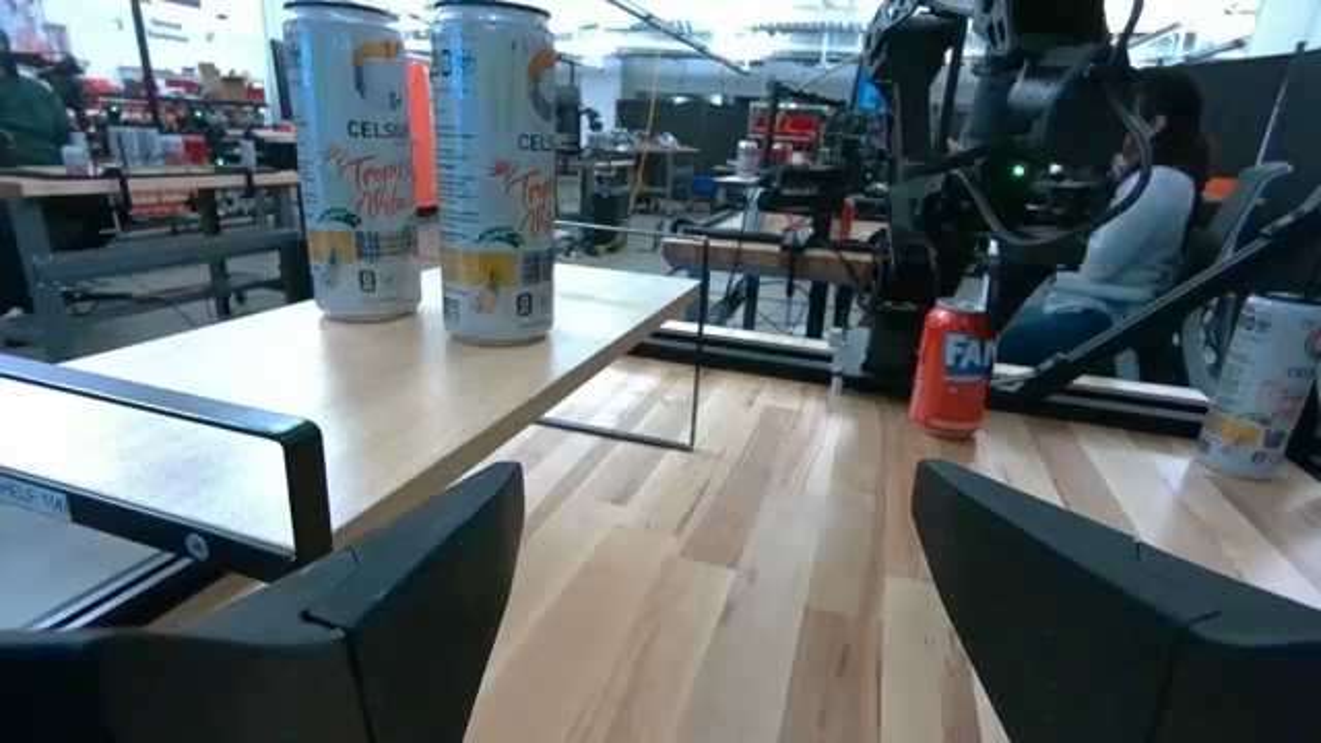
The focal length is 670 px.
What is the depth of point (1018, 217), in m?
0.528
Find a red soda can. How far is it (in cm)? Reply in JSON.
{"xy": [956, 351], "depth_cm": 60.6}
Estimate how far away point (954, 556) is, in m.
0.094
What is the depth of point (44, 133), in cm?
252.6
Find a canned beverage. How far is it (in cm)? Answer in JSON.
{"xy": [1268, 374], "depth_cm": 53.0}
